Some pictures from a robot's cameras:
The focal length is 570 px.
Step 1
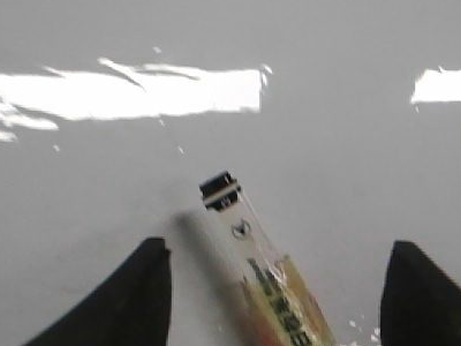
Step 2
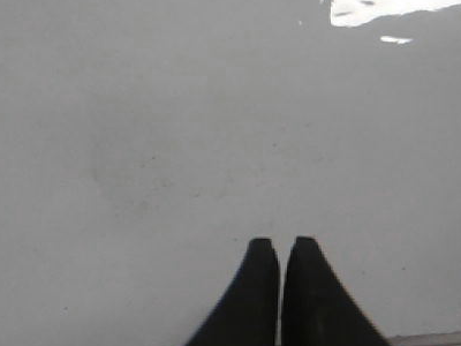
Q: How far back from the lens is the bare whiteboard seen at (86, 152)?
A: 17.5 centimeters
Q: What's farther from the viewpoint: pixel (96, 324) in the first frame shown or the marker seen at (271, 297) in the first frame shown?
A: The marker seen at (271, 297) in the first frame shown
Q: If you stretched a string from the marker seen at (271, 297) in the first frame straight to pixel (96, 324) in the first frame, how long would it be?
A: 14.0 centimeters
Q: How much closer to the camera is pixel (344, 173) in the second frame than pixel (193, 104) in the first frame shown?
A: 9.4 centimeters
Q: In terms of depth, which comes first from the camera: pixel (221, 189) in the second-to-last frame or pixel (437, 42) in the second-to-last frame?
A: Pixel (221, 189) in the second-to-last frame
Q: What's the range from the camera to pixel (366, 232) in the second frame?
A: 15.8 centimeters
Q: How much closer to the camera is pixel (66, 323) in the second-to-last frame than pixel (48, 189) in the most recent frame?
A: 9.2 centimeters
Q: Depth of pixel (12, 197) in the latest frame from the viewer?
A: 17.7 centimeters
